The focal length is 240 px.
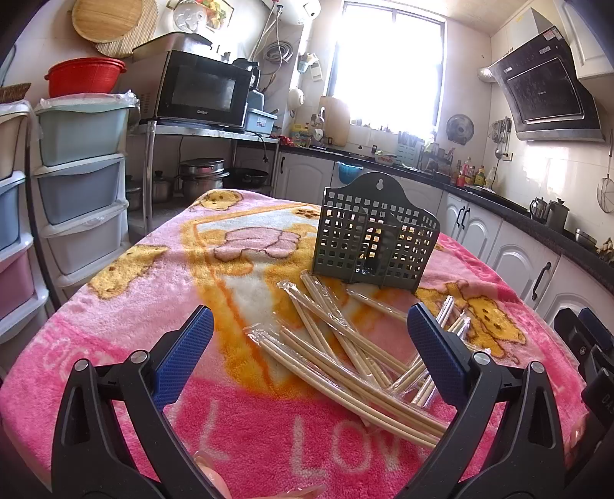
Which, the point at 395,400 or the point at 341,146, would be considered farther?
the point at 341,146

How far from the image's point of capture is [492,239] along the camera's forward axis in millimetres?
785

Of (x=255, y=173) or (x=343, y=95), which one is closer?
(x=255, y=173)

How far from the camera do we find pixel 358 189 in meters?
0.364

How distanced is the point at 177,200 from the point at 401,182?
141.8 centimetres

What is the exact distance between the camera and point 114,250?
0.598m

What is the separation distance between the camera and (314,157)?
162.0cm

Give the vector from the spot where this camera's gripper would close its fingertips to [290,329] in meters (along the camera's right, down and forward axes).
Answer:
(-0.016, 0.054, 0.106)

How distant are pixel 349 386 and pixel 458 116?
2421mm

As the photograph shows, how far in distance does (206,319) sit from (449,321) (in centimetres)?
31.6

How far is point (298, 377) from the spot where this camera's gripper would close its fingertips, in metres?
0.094

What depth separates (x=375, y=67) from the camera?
70.92 inches

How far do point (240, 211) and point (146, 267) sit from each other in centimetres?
32.1

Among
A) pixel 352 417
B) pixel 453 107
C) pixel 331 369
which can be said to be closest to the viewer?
pixel 352 417

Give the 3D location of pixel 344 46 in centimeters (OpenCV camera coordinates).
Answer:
(39.1, -205.3, 178.4)

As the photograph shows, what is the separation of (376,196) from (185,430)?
0.383 m

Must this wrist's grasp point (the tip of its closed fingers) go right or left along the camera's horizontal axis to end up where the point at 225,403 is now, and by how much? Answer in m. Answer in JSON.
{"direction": "left", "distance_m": 0.061}

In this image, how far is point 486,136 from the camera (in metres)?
1.607

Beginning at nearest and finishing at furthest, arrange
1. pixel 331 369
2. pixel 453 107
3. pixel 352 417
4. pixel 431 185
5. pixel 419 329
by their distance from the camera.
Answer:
pixel 419 329 < pixel 352 417 < pixel 331 369 < pixel 431 185 < pixel 453 107

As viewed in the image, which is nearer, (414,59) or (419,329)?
(419,329)

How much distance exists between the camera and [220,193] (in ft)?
2.151

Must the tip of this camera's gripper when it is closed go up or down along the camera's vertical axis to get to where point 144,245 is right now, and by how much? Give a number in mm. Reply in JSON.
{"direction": "up", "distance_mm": 33}

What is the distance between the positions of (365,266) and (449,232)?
1.244 meters

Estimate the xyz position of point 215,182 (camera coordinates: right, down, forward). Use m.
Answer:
(-0.424, -0.291, 1.021)

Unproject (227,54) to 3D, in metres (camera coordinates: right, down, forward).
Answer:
(-0.534, -1.288, 1.151)

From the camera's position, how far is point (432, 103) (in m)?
1.780

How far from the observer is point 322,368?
18.9 centimetres
